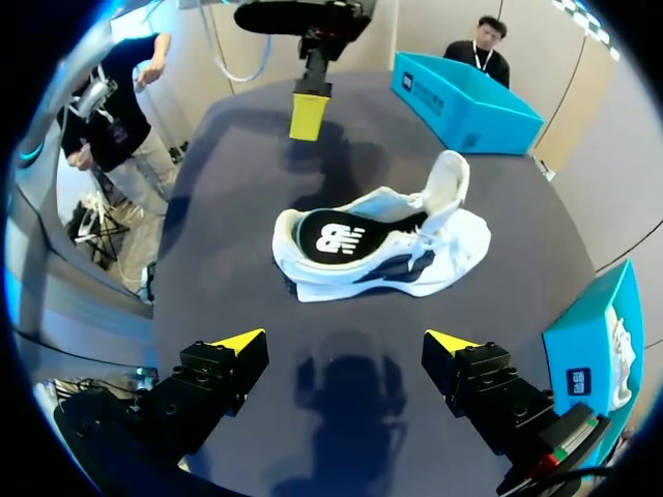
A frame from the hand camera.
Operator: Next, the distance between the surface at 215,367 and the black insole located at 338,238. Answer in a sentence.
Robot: The distance separating the surface at 215,367 and the black insole located at 338,238 is roughly 17.9 centimeters.
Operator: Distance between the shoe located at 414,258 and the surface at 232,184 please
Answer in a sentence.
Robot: The distance of the shoe located at 414,258 from the surface at 232,184 is about 36.0 centimeters.
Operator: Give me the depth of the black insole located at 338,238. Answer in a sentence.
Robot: The camera is separated from the black insole located at 338,238 by 22.7 centimeters.
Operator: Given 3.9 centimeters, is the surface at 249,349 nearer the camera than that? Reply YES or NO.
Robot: NO
